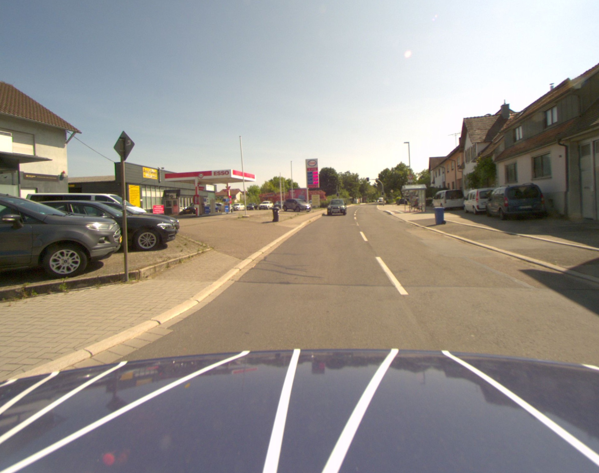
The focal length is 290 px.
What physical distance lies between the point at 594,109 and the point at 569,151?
2105 mm

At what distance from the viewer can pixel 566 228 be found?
386 inches

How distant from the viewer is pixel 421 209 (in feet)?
81.9

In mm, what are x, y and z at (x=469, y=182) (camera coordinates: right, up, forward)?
(15805, 5135, 26598)

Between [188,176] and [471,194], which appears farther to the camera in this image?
[188,176]

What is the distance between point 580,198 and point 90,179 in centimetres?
4610

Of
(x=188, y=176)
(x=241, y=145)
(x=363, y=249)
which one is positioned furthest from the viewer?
(x=188, y=176)

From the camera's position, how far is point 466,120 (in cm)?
2828

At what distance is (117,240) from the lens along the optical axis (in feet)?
17.2

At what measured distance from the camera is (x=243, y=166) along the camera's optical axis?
24502 mm

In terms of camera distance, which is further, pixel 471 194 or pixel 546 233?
pixel 471 194

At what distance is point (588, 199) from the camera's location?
12.8 metres

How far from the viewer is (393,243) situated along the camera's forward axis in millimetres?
9547

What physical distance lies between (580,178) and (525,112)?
22.7 feet

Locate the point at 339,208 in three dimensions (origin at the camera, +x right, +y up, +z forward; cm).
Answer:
(390, 287, 2858)

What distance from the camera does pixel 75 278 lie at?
17.5 ft

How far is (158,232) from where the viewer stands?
26.6ft

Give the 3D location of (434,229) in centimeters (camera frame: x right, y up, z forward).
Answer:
(591, 34, 1273)

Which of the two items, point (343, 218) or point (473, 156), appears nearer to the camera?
point (343, 218)

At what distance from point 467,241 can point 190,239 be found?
414 inches

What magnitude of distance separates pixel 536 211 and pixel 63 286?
1942 centimetres

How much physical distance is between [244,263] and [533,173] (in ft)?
60.3

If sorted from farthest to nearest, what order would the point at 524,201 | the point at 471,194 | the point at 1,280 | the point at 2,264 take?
the point at 471,194 > the point at 524,201 > the point at 1,280 > the point at 2,264
